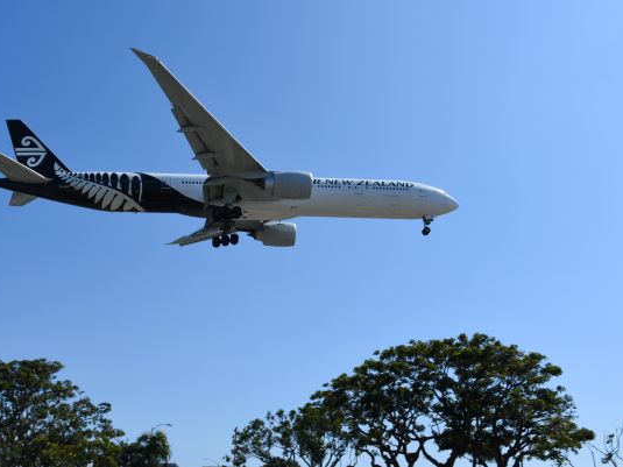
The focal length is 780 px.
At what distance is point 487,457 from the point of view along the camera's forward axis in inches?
1763

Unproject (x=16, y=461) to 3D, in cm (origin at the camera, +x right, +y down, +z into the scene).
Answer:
(-2224, 1722, 5844)

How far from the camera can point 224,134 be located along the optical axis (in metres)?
33.5

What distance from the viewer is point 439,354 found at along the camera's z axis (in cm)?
4815

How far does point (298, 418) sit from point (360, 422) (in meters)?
6.96

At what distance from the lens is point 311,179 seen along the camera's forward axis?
116ft

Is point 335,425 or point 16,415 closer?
point 335,425

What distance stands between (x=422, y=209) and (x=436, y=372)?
12.8 m

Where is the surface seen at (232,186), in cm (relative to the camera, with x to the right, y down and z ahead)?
(-370, -218, 3633)

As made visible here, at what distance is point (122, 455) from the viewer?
7232 centimetres

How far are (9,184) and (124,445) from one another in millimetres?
35524

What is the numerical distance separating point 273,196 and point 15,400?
122ft

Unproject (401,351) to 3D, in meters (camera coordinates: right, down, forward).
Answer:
(5.69, 7.46, 49.49)

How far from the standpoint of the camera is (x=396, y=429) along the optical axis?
160 feet

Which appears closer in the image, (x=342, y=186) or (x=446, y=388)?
(x=342, y=186)

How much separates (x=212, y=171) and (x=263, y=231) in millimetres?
7932

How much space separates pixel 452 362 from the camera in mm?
47753

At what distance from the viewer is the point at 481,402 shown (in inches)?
1827

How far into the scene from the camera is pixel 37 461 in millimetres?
58275

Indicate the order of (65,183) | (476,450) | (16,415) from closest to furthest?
1. (65,183)
2. (476,450)
3. (16,415)

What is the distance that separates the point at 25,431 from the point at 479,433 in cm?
3572

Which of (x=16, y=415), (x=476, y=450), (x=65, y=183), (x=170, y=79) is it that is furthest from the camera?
(x=16, y=415)

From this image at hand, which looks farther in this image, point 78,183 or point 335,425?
point 335,425
